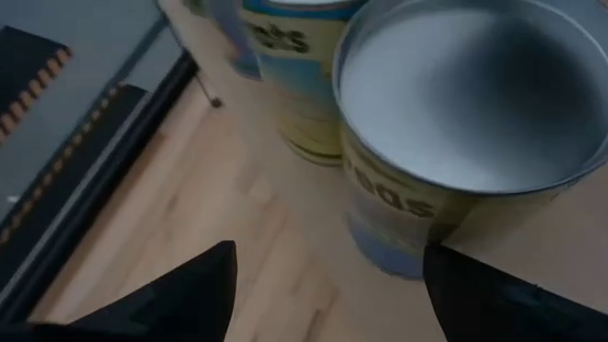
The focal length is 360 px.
**Guess how far the can at pixel (x=295, y=26) is from the lens. Use millimeters.**
110 mm.

**Which direction, up or down in its own view, must the hand go to point right at the can at pixel (x=295, y=26)?**
Move the hand up.

**Please say if the can at pixel (x=295, y=26) is on the left or right of the tool.**
The answer is left.

